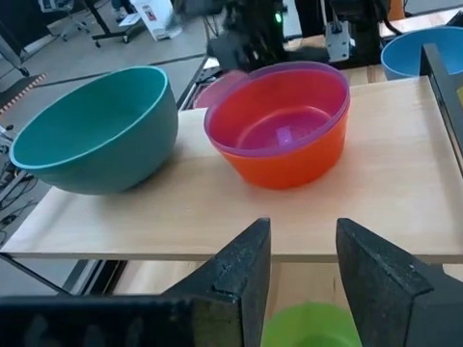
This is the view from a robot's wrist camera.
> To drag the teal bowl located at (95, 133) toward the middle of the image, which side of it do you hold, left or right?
Right
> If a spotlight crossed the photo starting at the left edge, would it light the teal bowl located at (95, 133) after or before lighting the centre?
Before
